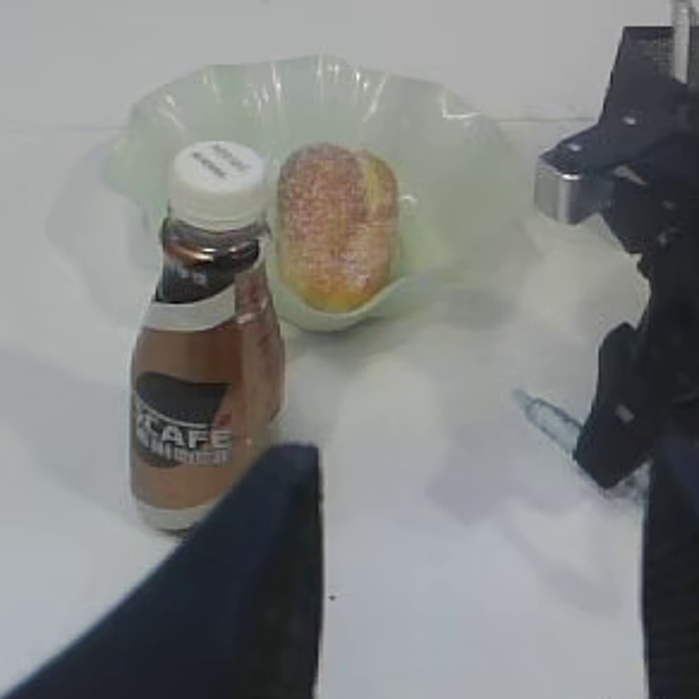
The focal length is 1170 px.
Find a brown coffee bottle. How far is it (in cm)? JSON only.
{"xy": [209, 357], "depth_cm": 41.8}
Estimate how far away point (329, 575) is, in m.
0.47
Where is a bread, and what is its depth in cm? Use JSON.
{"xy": [336, 195], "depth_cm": 56.9}
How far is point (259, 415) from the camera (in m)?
0.44
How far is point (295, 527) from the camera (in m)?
0.10
